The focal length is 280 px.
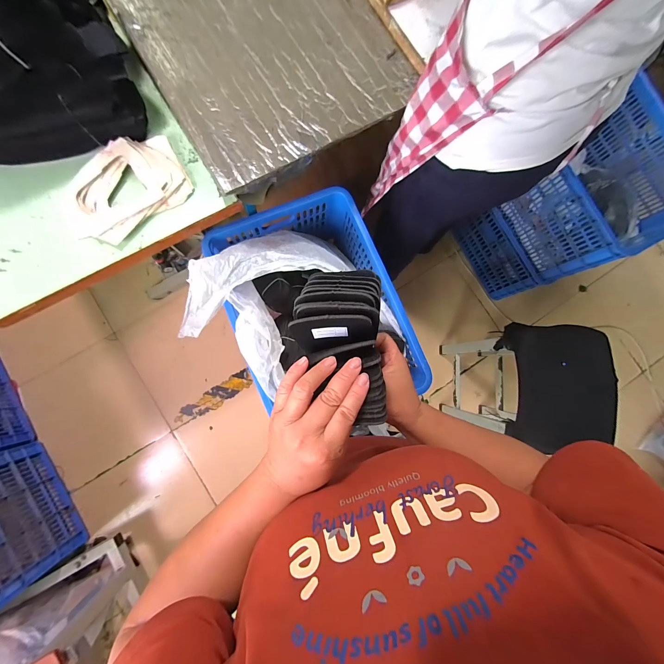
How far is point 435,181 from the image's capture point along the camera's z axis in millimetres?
630

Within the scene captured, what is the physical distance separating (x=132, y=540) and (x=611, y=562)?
5.090ft

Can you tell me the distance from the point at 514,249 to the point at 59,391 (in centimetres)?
200.0

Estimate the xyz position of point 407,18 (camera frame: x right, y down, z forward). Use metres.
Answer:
(0.157, -0.651, 0.590)

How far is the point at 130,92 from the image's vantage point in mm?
514

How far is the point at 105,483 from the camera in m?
1.197

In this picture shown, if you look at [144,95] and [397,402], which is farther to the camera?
[144,95]

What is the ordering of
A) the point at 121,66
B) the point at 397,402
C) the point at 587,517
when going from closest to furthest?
the point at 587,517 < the point at 397,402 < the point at 121,66

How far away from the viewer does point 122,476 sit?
47.53 inches

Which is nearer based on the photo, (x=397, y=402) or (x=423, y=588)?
(x=423, y=588)

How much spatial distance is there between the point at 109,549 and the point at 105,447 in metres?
0.403

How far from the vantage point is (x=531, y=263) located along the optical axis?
1.096m

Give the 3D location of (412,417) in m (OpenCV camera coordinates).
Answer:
(0.102, 0.108, 0.358)

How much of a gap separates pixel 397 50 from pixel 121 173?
2.063 ft

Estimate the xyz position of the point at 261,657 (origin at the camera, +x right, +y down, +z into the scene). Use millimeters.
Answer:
(-43, 199, 174)

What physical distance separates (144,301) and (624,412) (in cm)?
237.6

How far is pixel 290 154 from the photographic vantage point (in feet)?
1.851

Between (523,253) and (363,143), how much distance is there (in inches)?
29.93

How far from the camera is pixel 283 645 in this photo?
0.581 ft

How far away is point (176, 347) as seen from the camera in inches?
49.55

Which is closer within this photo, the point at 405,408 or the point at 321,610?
the point at 321,610

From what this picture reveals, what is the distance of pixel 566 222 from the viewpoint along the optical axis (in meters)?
0.919

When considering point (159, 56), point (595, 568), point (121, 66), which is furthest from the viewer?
point (159, 56)
